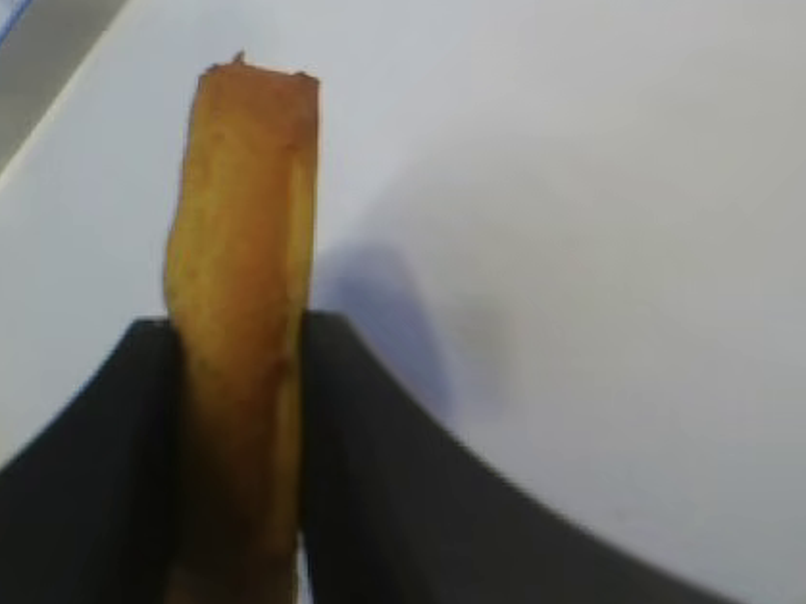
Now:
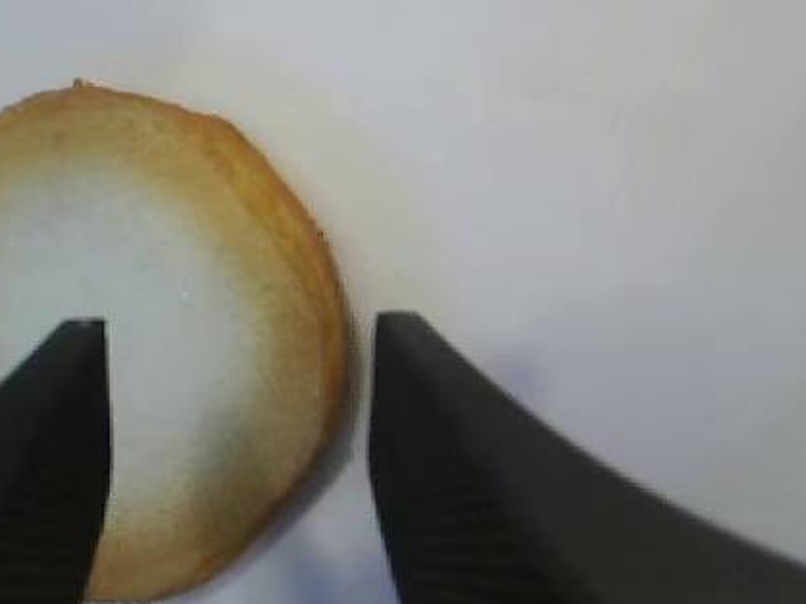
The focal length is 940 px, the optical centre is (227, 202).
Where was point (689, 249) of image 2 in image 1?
out of view
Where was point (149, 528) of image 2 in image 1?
hidden
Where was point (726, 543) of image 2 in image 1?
on the gripper
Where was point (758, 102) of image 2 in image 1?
out of view
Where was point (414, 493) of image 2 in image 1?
on the gripper
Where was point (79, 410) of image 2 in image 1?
on the gripper
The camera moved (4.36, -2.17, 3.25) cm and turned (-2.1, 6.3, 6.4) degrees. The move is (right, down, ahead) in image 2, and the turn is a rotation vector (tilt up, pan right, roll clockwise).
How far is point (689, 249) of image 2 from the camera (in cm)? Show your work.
Match in image 1: out of view, so can't triangulate
Depth ≈ 14.8 cm
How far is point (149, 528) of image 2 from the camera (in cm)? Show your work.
Match in image 1: hidden, so can't triangulate
Depth ≈ 17.6 cm
